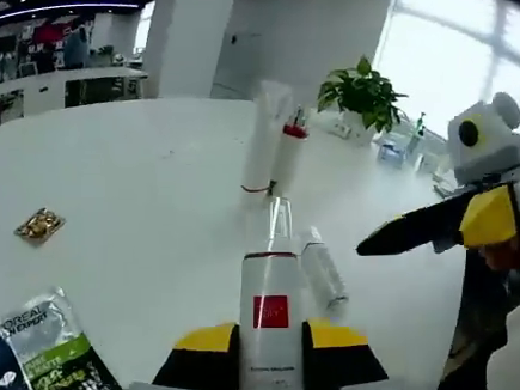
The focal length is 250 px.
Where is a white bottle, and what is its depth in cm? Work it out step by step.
Pixel: (271, 318)
Endpoints: (240, 314), (303, 314)
Span in the image = 303 − 240 = 63 px
Actual span ≈ 2.7 cm
Depth = focal length × actual span ÷ span in the image = 250 × 2.7 ÷ 63 = 10.7 cm
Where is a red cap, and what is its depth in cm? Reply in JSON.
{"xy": [294, 128], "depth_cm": 34.7}
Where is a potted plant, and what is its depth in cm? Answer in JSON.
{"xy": [361, 91], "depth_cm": 91.2}
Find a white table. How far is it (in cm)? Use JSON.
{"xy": [134, 181], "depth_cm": 37.7}
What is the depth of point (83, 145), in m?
0.444
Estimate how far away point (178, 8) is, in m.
1.837
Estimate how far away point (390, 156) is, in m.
0.878
